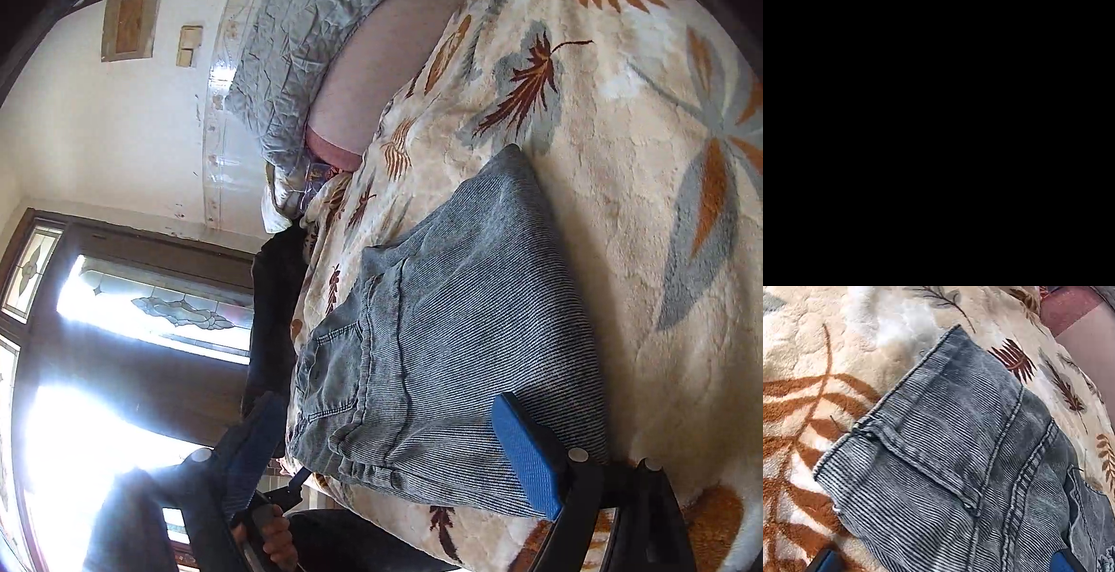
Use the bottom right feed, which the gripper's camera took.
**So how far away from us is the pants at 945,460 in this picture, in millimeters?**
126 millimeters

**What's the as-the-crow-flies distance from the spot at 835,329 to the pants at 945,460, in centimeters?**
10.7 centimeters

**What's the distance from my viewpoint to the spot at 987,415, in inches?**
6.3 inches

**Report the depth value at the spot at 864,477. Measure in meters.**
0.104 meters

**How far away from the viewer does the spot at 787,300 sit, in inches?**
5.7 inches

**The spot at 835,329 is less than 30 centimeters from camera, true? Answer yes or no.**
Yes

